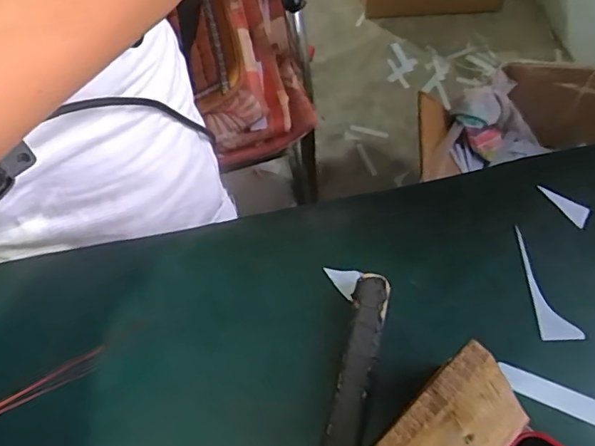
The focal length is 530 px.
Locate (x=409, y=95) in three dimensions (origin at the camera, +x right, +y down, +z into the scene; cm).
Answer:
(26.6, -30.5, 124.9)

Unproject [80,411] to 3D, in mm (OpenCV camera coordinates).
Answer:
(-127, 110, 320)

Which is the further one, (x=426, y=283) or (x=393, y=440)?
(x=426, y=283)

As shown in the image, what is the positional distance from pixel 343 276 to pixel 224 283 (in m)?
0.079

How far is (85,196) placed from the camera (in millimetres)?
360

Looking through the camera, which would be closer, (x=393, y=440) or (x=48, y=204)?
(x=393, y=440)

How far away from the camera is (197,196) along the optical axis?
0.434 meters

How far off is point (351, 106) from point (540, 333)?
3.302 ft

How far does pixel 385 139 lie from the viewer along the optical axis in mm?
1230

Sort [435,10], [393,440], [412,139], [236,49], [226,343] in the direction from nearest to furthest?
1. [393,440]
2. [226,343]
3. [236,49]
4. [412,139]
5. [435,10]

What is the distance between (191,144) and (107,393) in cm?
18.4

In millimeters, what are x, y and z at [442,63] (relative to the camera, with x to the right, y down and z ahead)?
(376, -416, 1357)

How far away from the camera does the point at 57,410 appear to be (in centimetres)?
32.0

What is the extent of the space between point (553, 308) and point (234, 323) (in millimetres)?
208

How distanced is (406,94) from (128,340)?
1054mm

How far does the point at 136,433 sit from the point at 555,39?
1.427m

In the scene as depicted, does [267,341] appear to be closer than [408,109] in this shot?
Yes

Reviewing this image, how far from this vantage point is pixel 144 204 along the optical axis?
1.270 ft

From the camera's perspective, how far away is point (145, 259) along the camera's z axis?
1.184ft

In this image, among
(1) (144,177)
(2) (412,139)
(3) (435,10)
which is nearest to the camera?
(1) (144,177)

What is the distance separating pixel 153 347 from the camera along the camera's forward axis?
1.097 feet

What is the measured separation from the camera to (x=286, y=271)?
35.8cm

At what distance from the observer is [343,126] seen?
4.175 ft
